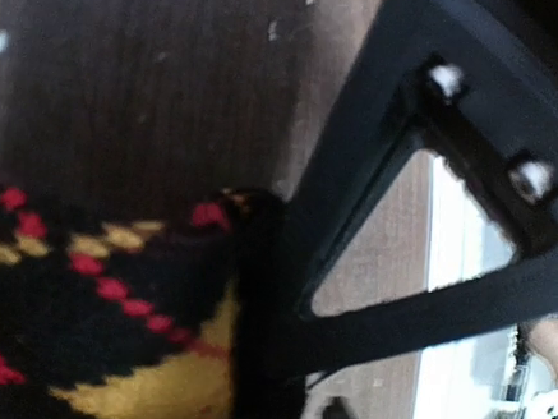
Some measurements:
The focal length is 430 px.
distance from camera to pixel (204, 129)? Pixel (204, 129) sits about 0.086 m away.
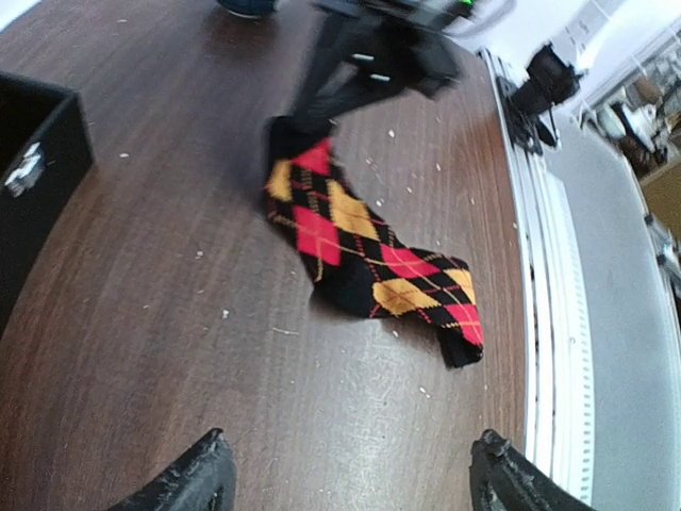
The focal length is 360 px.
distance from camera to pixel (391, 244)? Pixel (391, 244) sits about 0.308 m away.
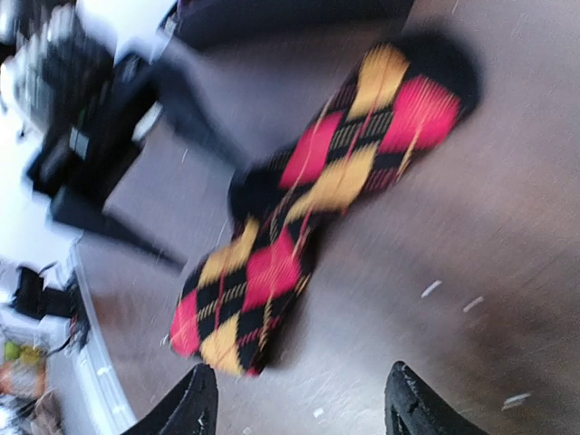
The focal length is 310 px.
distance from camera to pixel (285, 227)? Pixel (285, 227) sits about 0.182 m away.
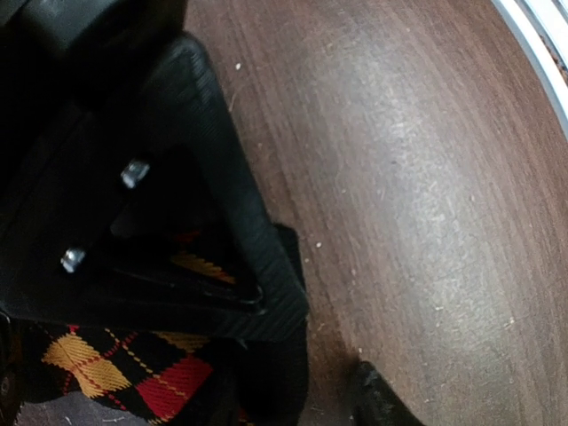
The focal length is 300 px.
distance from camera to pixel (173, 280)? Pixel (173, 280) sits about 0.071 m away.
